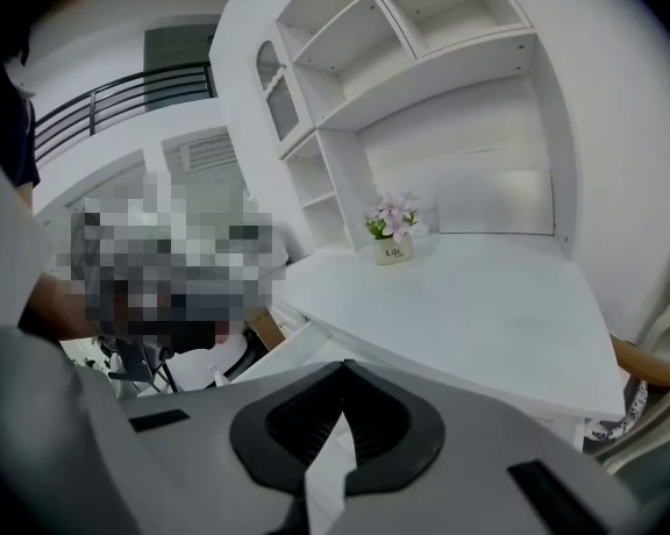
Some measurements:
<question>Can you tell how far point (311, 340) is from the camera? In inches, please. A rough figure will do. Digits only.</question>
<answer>17</answer>
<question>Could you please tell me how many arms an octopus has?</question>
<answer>Eight arms</answer>
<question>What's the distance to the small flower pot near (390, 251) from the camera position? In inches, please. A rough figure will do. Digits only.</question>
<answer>19</answer>
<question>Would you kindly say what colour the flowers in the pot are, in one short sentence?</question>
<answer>The flowers are pale pink.</answer>
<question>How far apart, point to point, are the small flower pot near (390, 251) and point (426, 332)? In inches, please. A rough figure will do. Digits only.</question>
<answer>11</answer>
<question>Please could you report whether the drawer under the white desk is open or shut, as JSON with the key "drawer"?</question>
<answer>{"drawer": "open"}</answer>
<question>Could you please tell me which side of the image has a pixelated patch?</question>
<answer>The left side</answer>
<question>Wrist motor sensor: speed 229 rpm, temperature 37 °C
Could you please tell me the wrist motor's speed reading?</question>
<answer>The wrist motor's speed is 229 rpm.</answer>
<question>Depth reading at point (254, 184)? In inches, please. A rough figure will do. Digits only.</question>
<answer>65</answer>
